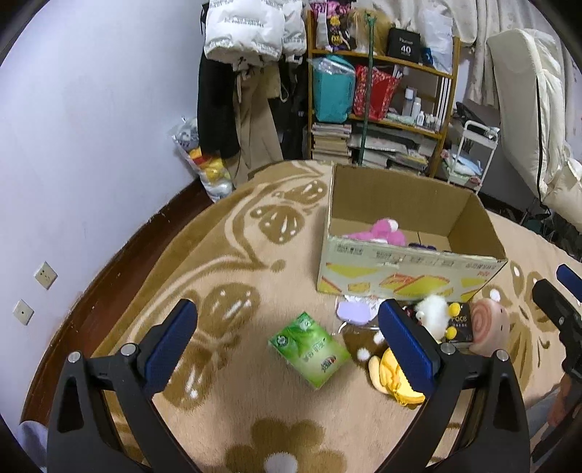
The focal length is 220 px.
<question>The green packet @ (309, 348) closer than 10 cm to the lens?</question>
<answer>Nope.</answer>
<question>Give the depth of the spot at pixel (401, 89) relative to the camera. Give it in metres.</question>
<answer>0.860 m.</answer>
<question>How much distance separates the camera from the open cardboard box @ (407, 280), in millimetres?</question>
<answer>234 mm.</answer>
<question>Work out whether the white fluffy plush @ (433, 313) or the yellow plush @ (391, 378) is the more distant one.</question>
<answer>The white fluffy plush.</answer>
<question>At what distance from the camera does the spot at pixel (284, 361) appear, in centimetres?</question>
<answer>22.9 cm.</answer>
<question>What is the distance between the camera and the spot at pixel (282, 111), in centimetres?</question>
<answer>103.5 cm.</answer>
